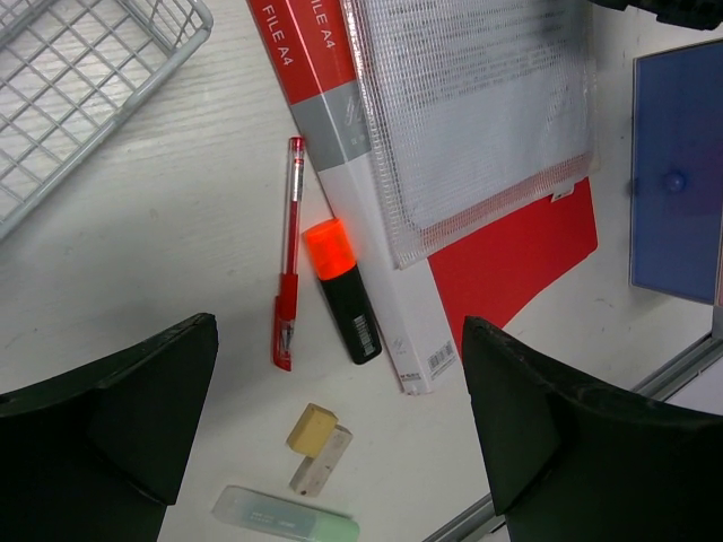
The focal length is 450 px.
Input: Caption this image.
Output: Gripper fingers above a desk scattered with stationery.
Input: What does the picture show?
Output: A gripper's two dark fingers are over a pale surface holding pens, highlighters, small blocks, a file box and a mesh pouch.
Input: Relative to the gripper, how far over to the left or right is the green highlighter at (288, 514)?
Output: Left by 4.0 cm
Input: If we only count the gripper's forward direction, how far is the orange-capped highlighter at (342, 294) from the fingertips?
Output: 9.3 cm
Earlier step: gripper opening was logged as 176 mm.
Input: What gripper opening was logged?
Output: 176 mm
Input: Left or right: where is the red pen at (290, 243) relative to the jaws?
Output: Left
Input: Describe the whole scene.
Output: Stationery is spread over a pale, wood-grained surface, including a red pen, an orange-capped highlighter, a pale green-capped one and two small blocks. A red, grey and white file box lies beside a clear mesh pouch with a printed sheet in it, with a wire basket at the upper left and a blue panel at the right. Two dark gripper fingers reach in from the lower corners.
